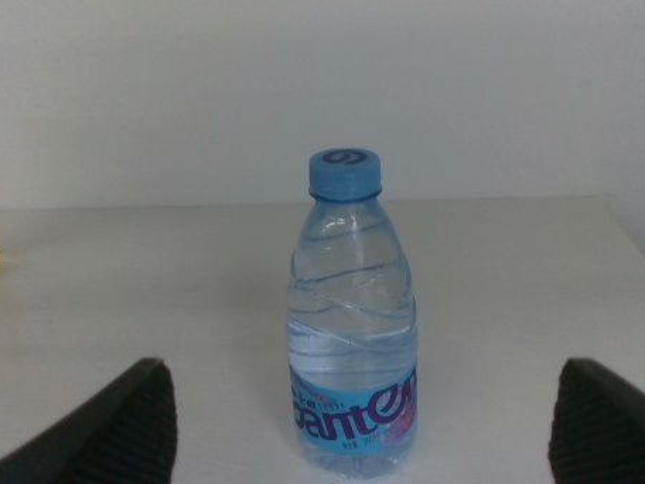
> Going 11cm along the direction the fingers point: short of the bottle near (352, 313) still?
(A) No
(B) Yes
(B)
